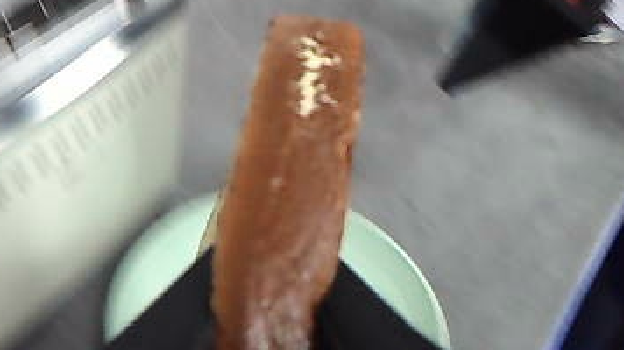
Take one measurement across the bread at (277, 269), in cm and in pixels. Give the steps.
True size ≈ 1.6 cm
Edges: (212, 258), (333, 280)
Size in the image = √((333 − 212)² + (280 − 258)²) = 123 px
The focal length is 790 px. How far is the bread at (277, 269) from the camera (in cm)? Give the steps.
Depth = focal length × true size ÷ size in the image = 790 × 1.6 ÷ 123 = 10.3 cm
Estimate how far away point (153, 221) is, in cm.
54.9
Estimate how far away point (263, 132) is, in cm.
10.9
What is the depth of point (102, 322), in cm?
48.4
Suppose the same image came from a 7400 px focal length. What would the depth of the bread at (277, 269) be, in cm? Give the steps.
Depth = focal length × true size ÷ size in the image = 7400 × 1.6 ÷ 123 = 96.3 cm
